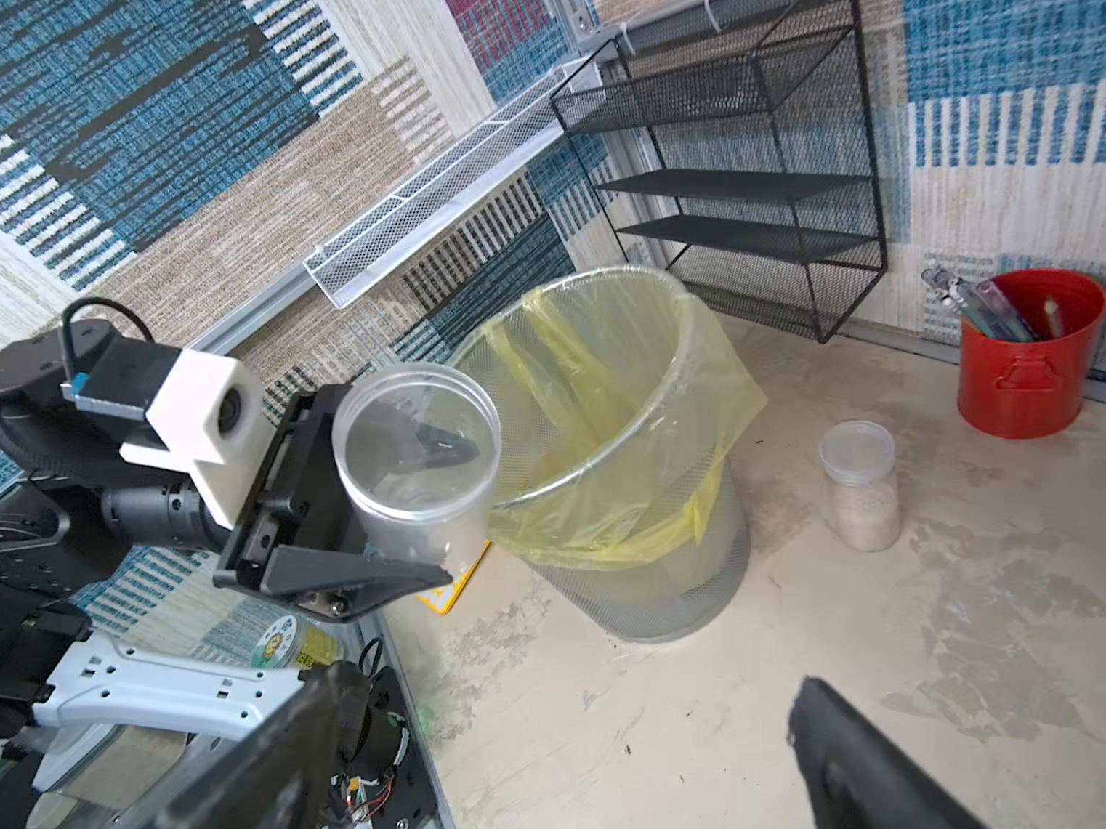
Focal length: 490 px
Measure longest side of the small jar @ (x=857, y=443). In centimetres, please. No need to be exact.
Approximately 13 centimeters
